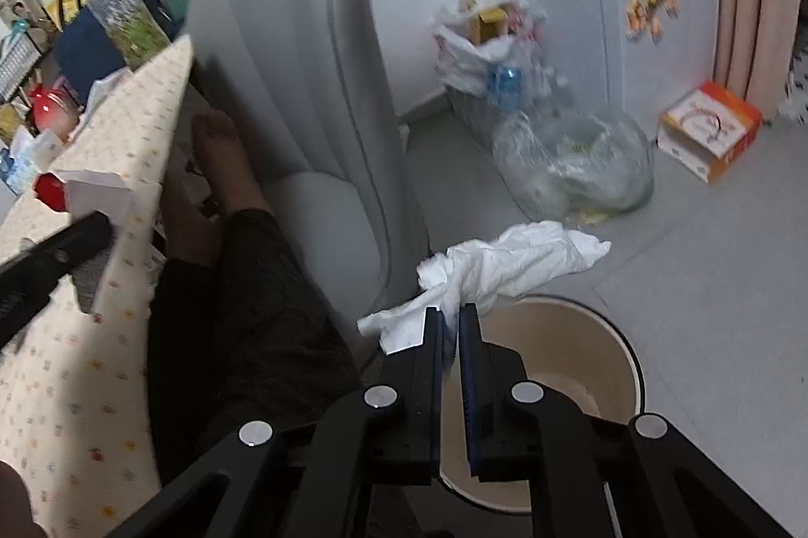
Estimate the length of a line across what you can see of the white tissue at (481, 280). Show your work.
True size ≈ 2.5 cm
Endpoints: (463, 242), (493, 304)
Size in the image = sqrt((493 - 463)^2 + (304 - 242)^2) = 69 px
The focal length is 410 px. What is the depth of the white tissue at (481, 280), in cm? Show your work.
Depth = focal length * true size / size in the image = 410 * 2.5 / 69 = 14.9 cm
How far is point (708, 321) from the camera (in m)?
0.70
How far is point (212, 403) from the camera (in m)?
0.27
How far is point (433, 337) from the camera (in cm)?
10.5
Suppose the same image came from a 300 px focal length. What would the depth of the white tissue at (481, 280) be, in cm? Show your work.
Depth = focal length * true size / size in the image = 300 * 2.5 / 69 = 10.9 cm
